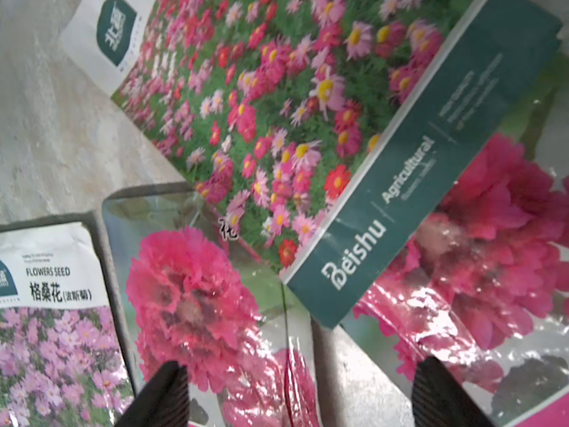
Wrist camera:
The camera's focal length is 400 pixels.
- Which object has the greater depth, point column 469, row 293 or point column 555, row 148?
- Point column 469, row 293 sits farther back.
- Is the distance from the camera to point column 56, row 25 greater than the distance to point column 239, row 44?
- Yes
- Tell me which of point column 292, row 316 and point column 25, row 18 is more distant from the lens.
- Point column 25, row 18 is further away.
